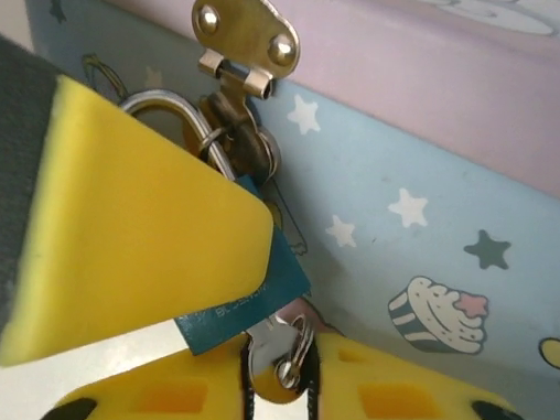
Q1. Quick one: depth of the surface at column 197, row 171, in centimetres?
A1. approx. 6.4 centimetres

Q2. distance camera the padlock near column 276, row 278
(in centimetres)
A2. approx. 7.6 centimetres

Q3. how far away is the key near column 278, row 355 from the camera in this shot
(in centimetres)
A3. approx. 7.8 centimetres

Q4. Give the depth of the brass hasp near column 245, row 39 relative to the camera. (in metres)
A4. approx. 0.071 metres

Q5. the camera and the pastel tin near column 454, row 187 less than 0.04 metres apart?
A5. no

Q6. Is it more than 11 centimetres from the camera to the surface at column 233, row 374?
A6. no

